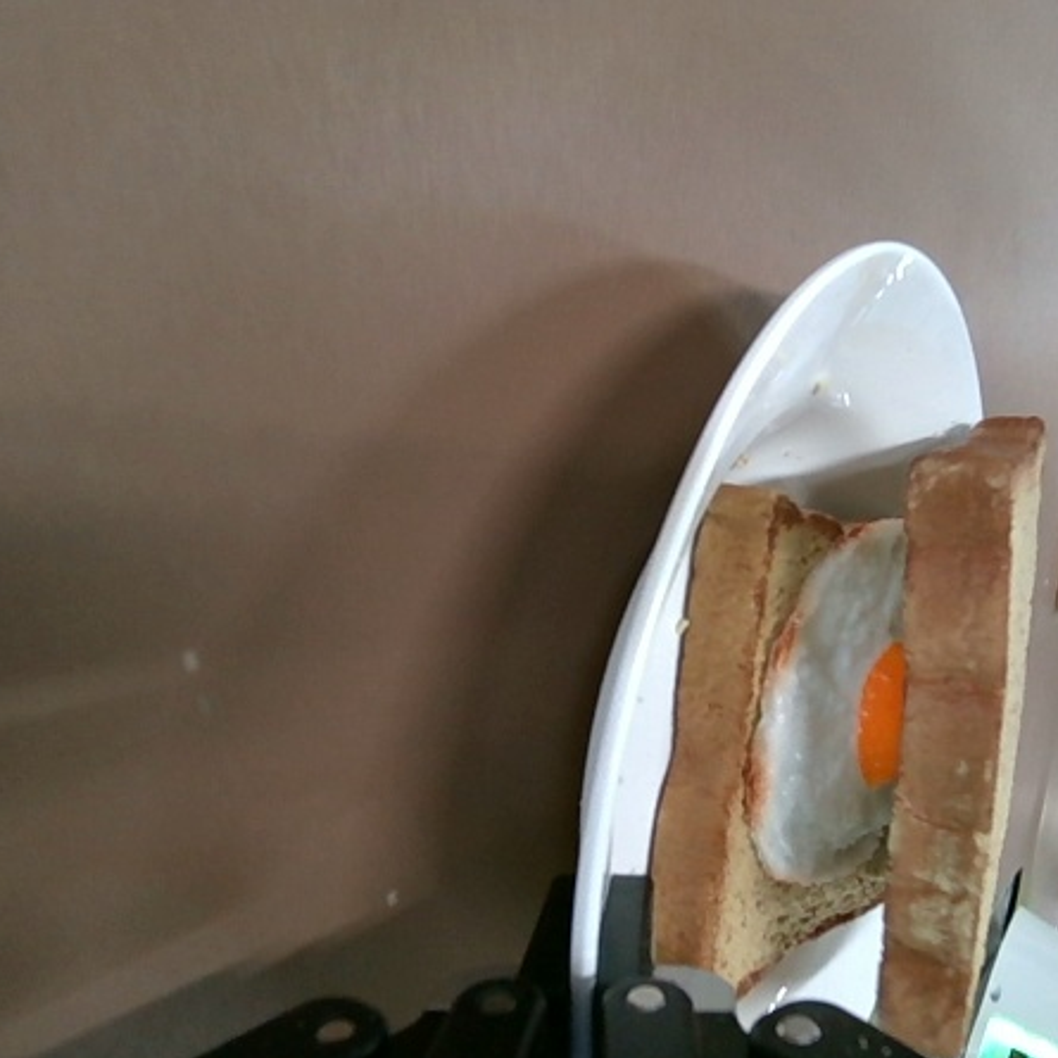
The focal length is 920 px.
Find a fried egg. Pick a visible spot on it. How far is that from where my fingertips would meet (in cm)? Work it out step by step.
Where the fingertips would meet: at (596, 929), depth ≈ 16.4 cm
Fried egg: at (838, 714), depth ≈ 18.3 cm
Forward = object depth - fingertip depth = 18.3 - 16.4 = 1.9 cm
Right of the fingertips ≈ 4.7 cm
Down from the fingertips ≈ -3.6 cm
Distance = √(forward² + right² + down²) = √(1.9² + 4.7² + (-3.6)²) = 6.2 cm
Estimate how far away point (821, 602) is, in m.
0.180
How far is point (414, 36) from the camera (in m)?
0.113
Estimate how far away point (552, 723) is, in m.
0.163
